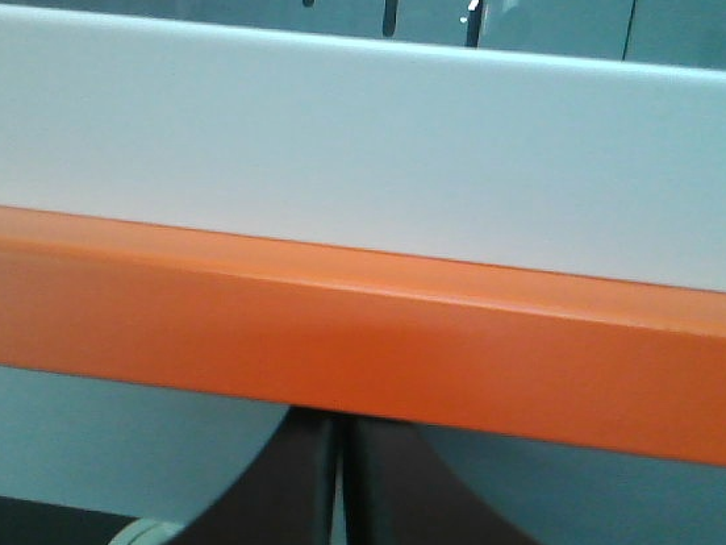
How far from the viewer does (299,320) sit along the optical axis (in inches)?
3.78

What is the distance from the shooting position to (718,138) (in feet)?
0.352

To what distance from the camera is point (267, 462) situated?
0.084 metres

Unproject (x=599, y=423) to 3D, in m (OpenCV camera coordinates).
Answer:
(0.035, 0.022, 0.098)

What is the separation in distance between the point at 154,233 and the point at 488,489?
0.221m

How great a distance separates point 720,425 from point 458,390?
0.038m

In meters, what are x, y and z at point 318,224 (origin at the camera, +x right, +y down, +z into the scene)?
(-0.008, -0.009, 0.118)

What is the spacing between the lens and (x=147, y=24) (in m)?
0.110

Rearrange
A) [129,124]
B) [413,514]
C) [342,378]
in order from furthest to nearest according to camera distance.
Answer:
[129,124] > [342,378] > [413,514]

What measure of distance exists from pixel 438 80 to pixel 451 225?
0.025 metres

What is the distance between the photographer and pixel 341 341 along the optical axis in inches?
3.74

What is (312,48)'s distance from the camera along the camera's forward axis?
10.8 cm

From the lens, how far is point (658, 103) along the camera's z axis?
0.106 meters

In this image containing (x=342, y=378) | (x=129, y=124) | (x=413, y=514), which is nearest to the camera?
(x=413, y=514)

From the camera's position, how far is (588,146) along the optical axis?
109mm

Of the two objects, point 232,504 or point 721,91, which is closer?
point 232,504

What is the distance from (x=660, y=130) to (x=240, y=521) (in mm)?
88

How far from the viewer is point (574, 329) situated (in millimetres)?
95

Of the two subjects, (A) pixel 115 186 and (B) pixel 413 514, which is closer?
(B) pixel 413 514

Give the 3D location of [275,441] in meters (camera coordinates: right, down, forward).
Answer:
(-0.012, 0.023, 0.090)

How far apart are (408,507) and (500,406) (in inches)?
1.09

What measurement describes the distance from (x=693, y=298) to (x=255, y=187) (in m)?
0.077
